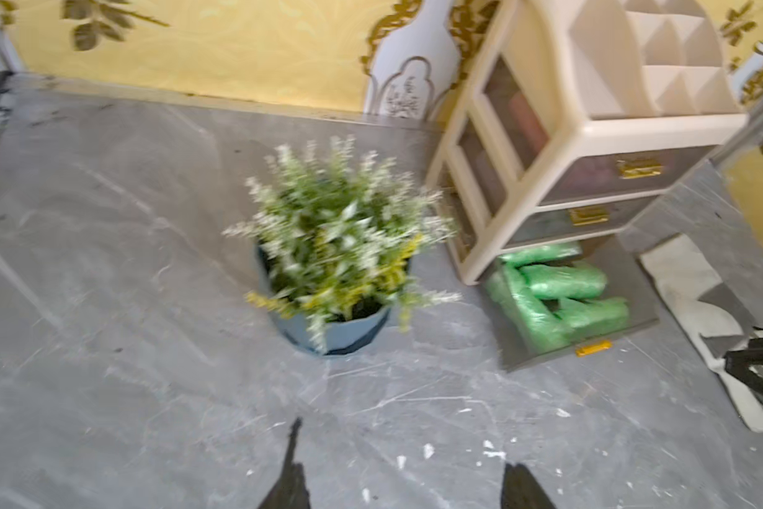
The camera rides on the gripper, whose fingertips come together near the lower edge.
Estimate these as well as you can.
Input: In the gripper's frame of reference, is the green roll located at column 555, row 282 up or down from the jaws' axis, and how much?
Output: 0.166 m down
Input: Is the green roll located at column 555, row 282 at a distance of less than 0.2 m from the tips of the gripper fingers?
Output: no
